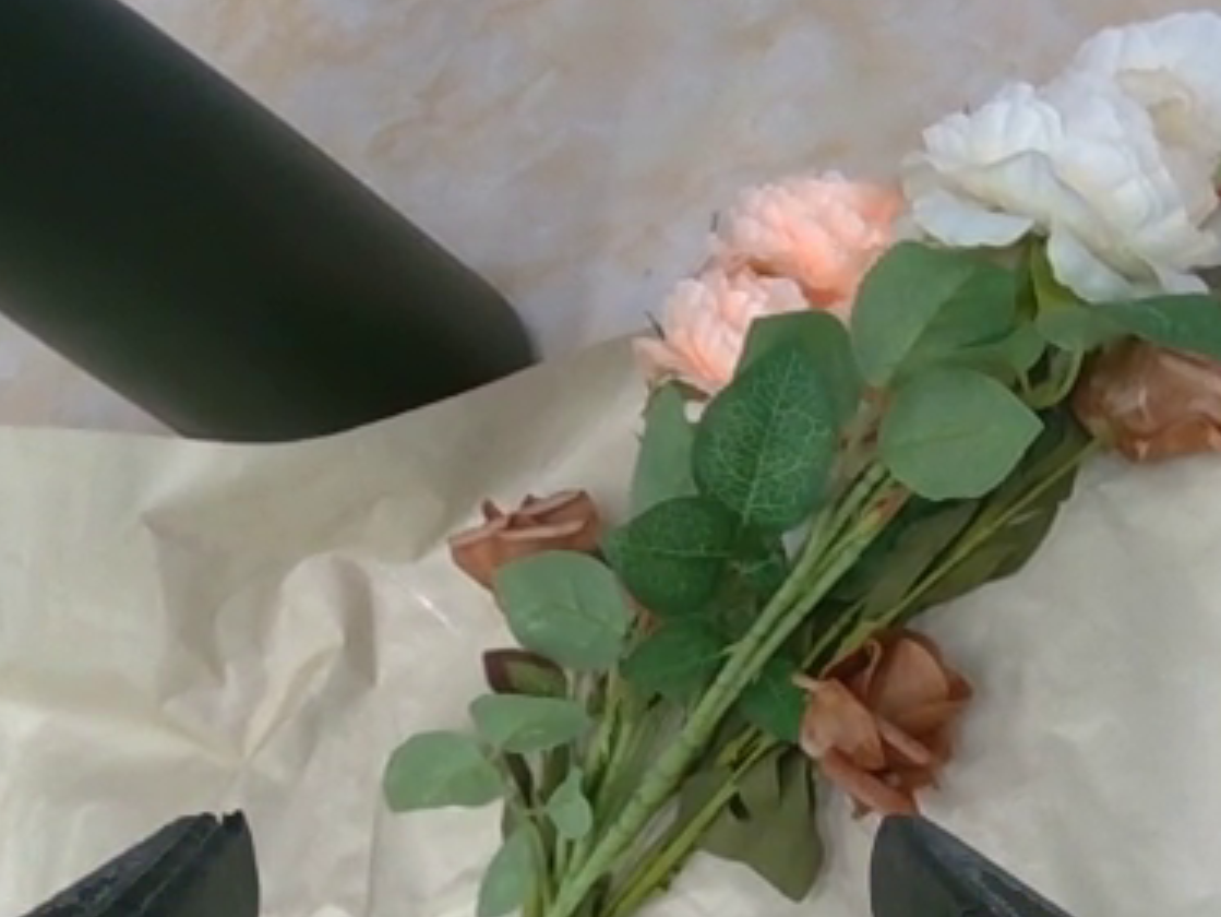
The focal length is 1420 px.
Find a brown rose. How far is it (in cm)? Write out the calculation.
Pixel: (892, 699)
Edges: (830, 777), (943, 663)
Size in pixels = √((943 − 830)² + (777 − 663)²) = 161 px
Physical size ≈ 4.0 cm
Depth = focal length × physical size ÷ size in pixels = 1420 × 4.0 ÷ 161 = 35.3 cm
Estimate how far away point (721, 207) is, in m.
0.45
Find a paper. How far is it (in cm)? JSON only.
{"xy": [103, 633], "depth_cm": 44.8}
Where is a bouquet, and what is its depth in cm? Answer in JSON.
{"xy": [990, 322], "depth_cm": 33.0}
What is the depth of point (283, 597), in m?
0.45
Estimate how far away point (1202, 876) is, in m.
0.33
